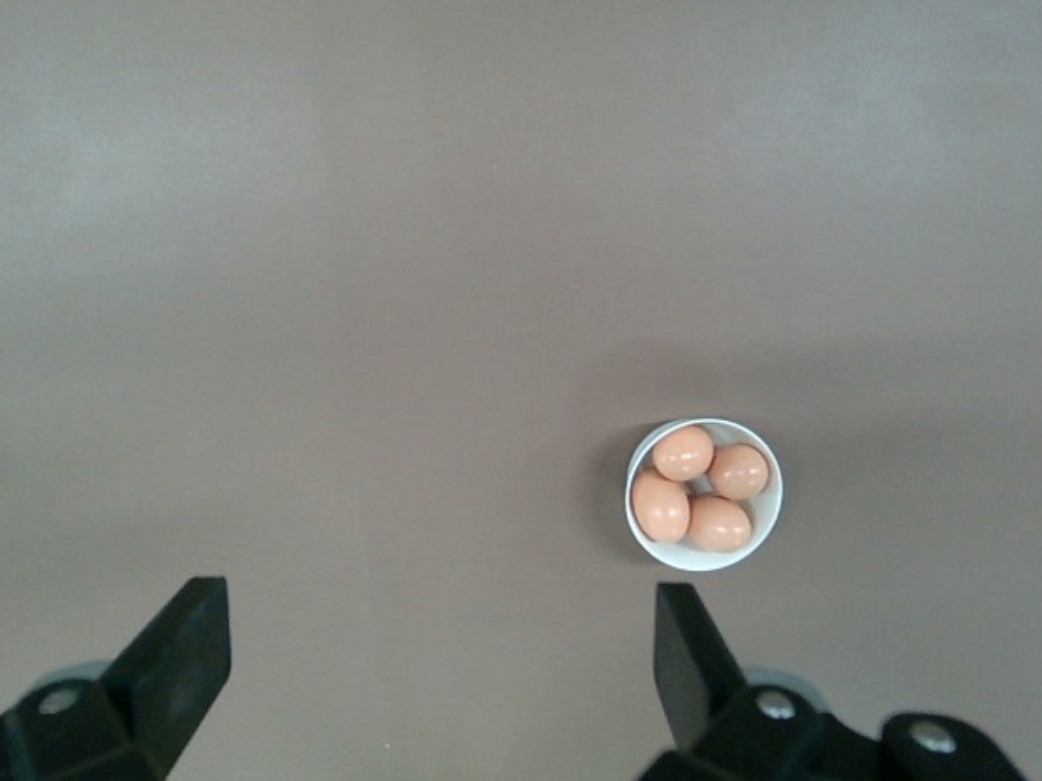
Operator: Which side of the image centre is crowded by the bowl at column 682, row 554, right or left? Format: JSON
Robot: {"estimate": "right"}
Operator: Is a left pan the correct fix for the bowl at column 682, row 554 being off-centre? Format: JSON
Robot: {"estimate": "no"}
